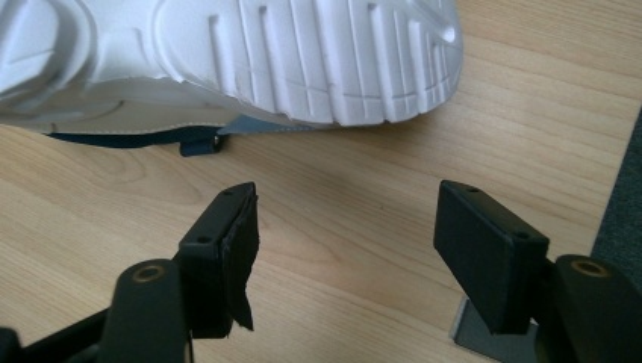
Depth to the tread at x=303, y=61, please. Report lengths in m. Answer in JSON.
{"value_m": 0.103}
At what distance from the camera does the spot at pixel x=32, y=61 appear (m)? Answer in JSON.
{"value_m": 0.084}
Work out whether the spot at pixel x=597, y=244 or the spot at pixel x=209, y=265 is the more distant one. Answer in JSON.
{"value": "spot at pixel x=597, y=244"}
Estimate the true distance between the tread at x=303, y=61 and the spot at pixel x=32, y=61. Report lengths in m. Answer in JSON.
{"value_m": 0.071}
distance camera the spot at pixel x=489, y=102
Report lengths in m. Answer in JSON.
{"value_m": 0.159}
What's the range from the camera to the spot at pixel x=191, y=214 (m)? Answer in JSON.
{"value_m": 0.174}
